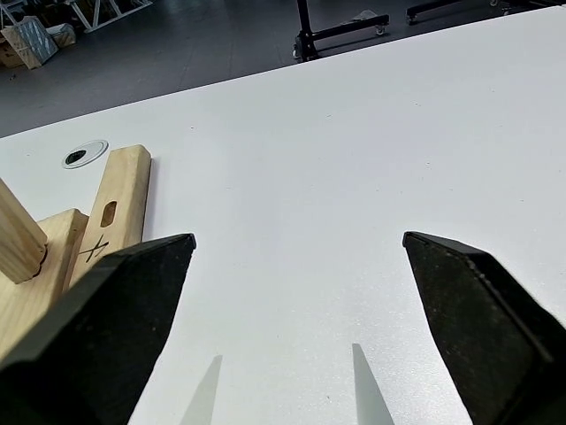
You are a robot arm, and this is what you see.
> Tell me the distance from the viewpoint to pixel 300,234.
I'd say 0.204 meters.
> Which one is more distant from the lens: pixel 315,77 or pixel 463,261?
Pixel 315,77, it's more distant.
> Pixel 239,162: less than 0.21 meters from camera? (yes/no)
no
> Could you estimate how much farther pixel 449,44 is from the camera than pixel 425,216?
Close to 0.158 meters.
